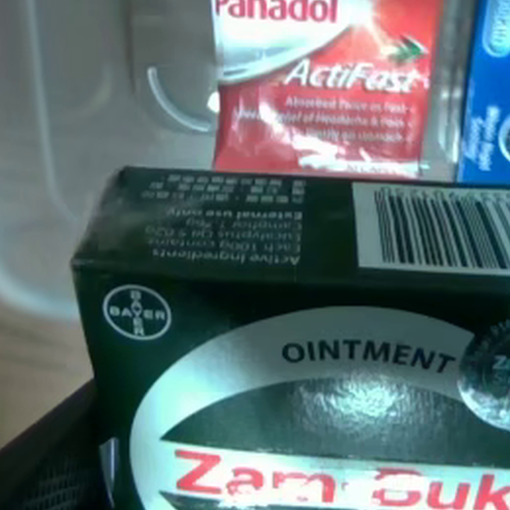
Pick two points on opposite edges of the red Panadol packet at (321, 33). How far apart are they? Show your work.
Real size ≈ 6.6 cm
Opposite edges: (213, 30), (435, 38)
Size in pixels = sqrt((435 - 213)^2 + (38 - 30)^2) = 222 px
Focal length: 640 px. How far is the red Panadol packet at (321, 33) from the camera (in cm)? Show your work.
Depth = focal length * real size / size in pixels = 640 * 6.6 / 222 = 19.0 cm
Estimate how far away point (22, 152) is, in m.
0.253
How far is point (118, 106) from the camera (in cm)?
24.3
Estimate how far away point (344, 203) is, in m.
0.079
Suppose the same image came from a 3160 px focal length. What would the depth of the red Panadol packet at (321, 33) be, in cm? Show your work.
Depth = focal length * real size / size in pixels = 3160 * 6.6 / 222 = 93.9 cm
